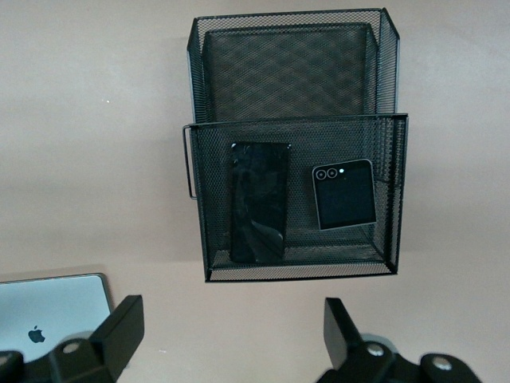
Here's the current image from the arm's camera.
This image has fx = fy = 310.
**gripper to the long black phone move?? left right up down fwd back**
16 mm right; 22 mm up; 222 mm forward

**Are the gripper fingertips closer than 110 mm to the tray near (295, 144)?**
no

